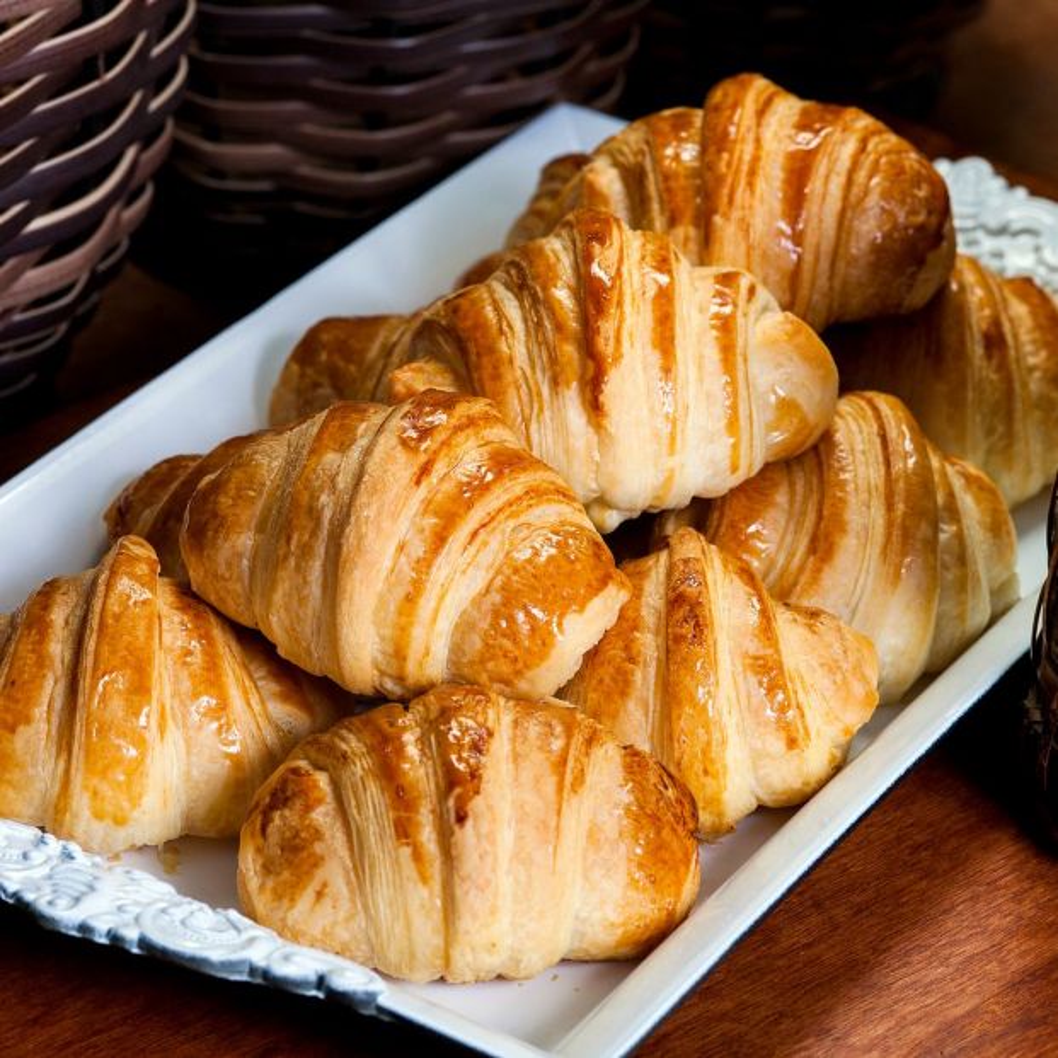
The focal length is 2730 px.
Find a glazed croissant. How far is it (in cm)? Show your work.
Location: (605, 365)
Edge pixels: (304, 339), (835, 391)
Size in pixels = sqrt((835 - 304)**2 + (391 - 339)**2) = 534 px
Actual size ~ 12.5 cm
Distance from the camera = focal length * actual size / size in pixels = 2730 * 12.5 / 534 = 63.9 cm
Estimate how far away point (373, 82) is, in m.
0.782
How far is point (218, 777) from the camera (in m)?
0.607
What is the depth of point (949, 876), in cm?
62.6
